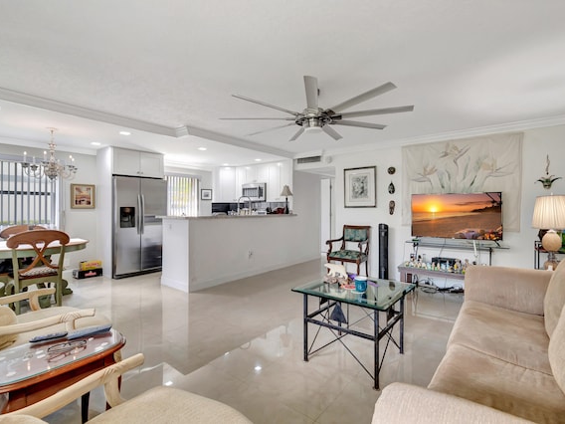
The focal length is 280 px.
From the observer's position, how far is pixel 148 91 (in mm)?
2993

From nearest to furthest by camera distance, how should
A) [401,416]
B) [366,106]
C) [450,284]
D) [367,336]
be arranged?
[401,416], [367,336], [366,106], [450,284]

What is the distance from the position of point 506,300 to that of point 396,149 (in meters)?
3.22

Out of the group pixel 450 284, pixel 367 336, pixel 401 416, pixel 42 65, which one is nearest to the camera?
pixel 401 416

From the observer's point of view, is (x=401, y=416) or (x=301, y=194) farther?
(x=301, y=194)

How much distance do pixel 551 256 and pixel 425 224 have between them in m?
1.53

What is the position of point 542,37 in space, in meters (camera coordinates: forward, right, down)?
(1.92, 1.84, -1.24)

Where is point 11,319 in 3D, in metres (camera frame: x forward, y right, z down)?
(1.74, -1.59, 0.63)

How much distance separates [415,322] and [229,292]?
250cm

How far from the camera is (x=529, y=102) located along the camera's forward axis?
3.02 meters

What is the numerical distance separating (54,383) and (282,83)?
2.66 meters

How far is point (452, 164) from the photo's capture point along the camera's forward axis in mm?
4220

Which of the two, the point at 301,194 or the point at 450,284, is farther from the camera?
the point at 301,194

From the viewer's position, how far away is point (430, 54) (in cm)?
218

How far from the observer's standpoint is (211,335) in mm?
2752

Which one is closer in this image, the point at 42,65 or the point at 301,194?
the point at 42,65

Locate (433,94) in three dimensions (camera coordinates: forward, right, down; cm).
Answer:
(289, 158, -123)

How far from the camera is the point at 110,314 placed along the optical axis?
3376mm

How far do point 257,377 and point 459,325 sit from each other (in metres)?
1.43

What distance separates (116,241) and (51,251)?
173 cm

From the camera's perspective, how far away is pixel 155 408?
3.63 feet

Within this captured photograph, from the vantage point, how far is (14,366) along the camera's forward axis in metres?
1.30

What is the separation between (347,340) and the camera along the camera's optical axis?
2.57m
